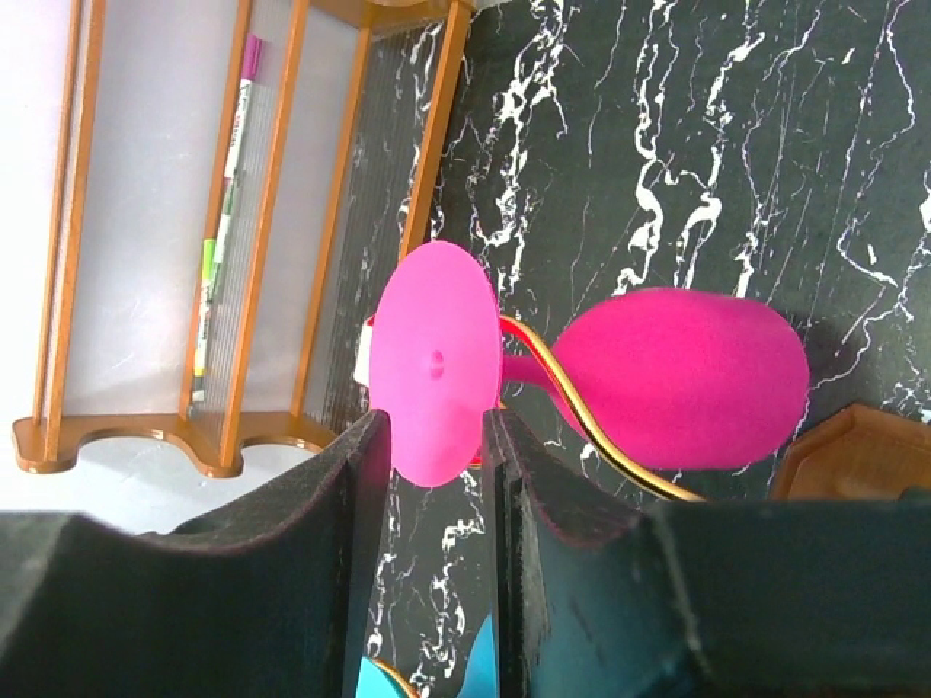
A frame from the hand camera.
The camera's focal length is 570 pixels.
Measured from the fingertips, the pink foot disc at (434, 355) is 2.9 cm away.
